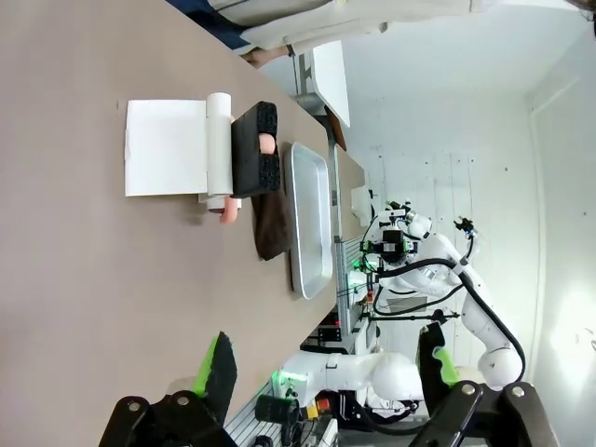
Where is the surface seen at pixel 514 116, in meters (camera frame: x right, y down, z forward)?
(2.293, -1.184, 2.932)

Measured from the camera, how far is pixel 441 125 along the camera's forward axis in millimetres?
3269

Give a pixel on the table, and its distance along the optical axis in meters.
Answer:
(75, 280), 0.246 meters

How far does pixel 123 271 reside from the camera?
0.988 feet

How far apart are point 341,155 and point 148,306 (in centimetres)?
210.0

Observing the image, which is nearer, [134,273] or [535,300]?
[134,273]

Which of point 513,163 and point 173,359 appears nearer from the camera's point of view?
point 173,359

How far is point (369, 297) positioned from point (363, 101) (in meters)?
2.270

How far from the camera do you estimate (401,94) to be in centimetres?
327.6

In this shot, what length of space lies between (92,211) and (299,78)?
128.4 cm

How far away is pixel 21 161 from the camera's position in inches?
7.72

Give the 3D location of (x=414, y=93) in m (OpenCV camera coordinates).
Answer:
(1.224, -1.414, 3.208)

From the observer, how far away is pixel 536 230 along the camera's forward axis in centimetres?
295.0

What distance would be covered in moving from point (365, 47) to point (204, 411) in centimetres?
285.6

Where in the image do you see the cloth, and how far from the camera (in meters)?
[271,224], 0.594 meters

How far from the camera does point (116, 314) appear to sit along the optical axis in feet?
0.947

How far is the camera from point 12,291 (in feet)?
0.606

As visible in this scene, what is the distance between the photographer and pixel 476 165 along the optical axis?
3167mm
